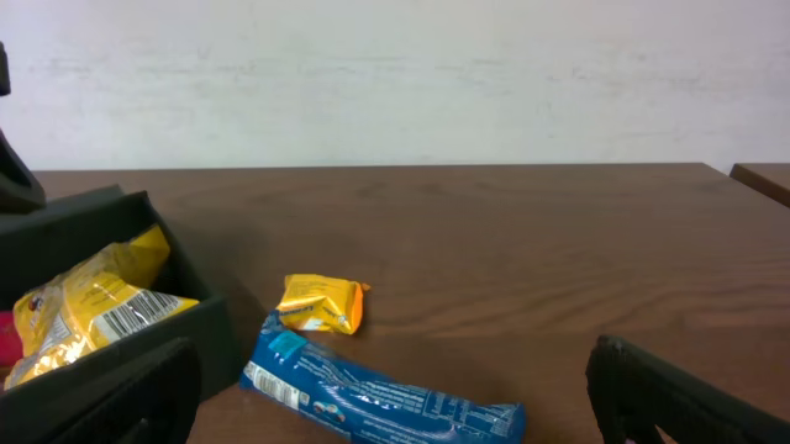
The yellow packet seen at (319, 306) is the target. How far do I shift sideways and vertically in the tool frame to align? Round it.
Shift 6 cm to the left and 12 cm down.

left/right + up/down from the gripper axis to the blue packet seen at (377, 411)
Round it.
The alignment correction needed for the blue packet seen at (377, 411) in the end effector's frame is 1 cm to the left and 12 cm down.

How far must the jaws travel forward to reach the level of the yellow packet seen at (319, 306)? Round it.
Approx. 18 cm.

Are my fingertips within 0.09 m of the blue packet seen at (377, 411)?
No.

